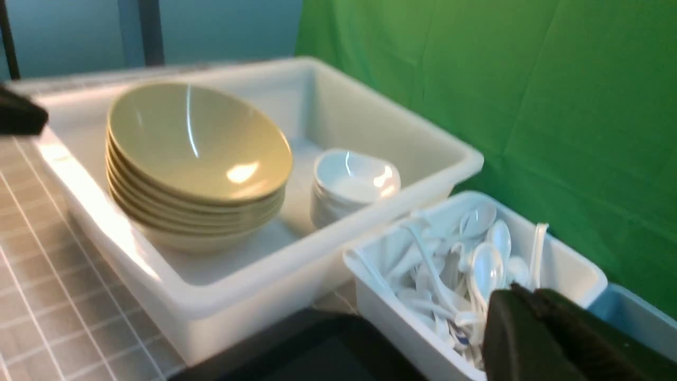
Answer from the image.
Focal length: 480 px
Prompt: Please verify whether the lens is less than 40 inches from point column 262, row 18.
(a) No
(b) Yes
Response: (a) No

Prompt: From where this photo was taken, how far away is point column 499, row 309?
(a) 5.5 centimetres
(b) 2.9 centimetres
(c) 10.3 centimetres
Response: (c) 10.3 centimetres

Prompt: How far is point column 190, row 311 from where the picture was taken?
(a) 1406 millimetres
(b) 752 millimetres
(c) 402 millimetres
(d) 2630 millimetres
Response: (c) 402 millimetres

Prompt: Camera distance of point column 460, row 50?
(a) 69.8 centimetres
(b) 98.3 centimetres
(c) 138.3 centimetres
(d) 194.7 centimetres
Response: (a) 69.8 centimetres

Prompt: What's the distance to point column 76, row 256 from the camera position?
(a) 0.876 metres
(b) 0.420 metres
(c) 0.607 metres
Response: (c) 0.607 metres

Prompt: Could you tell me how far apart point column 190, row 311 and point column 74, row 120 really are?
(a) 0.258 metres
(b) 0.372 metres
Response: (b) 0.372 metres

